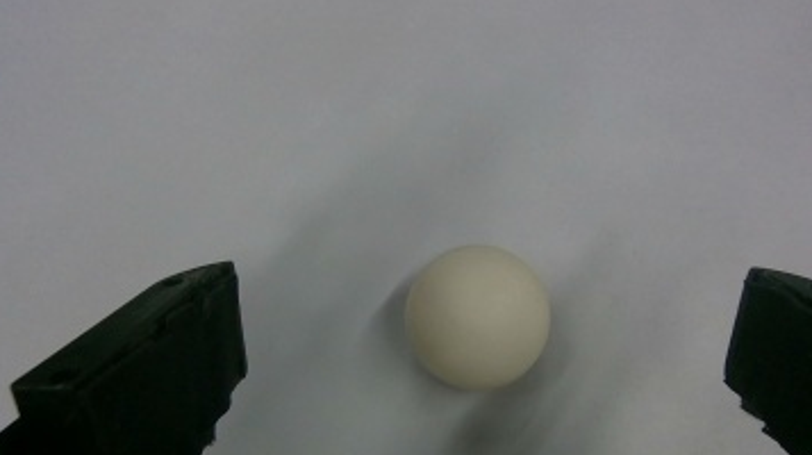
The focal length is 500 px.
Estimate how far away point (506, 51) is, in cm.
19.4
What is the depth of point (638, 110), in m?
0.18
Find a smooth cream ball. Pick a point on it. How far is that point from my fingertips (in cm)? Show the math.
Where the fingertips would meet: pixel (481, 297), depth ≈ 11.4 cm
Smooth cream ball: pixel (476, 303), depth ≈ 12.3 cm
Ahead = object depth − fingertip depth = 12.3 − 11.4 = 0.9 cm
Right of the fingertips ≈ 0.0 cm
Down from the fingertips ≈ 0.2 cm
Distance = √(ahead² + right² + down²) = √(0.9² + 0.0² + 0.2²) = 0.9 cm
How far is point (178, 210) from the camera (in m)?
0.18
